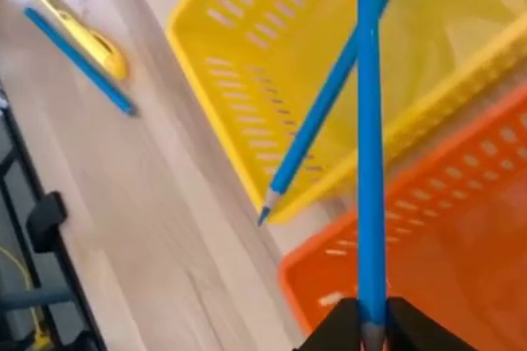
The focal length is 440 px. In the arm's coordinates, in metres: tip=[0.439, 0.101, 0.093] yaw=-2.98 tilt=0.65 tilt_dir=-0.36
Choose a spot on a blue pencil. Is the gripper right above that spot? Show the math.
Blue pencil: at (369, 186)
Going straight down, the gripper lands at: (471, 275)
Gap right in the picture ≈ 0.002 m
Gap up in the picture ≈ 0.032 m
Picture right, in the arm's axes = (cos(yaw), sin(yaw)) = (cos(-2.98), sin(-2.98)) = (-0.987, -0.161)
Picture up, in the arm's axes = (-sin(yaw), cos(yaw)) = (0.161, -0.987)
Move = gap right × picture right + gap up × picture up = 0.002 × (-0.987, -0.161) + 0.032 × (0.161, -0.987) = (0.003, -0.032) m
Goal = tip + move = (0.439, 0.101) + (0.003, -0.032) = (0.442, 0.069) m
Distance to move = √(0.003² + (-0.032)²) = 0.032 m
Lined up (within 0.02 m)? 0.032 ≥ 0.02, so no
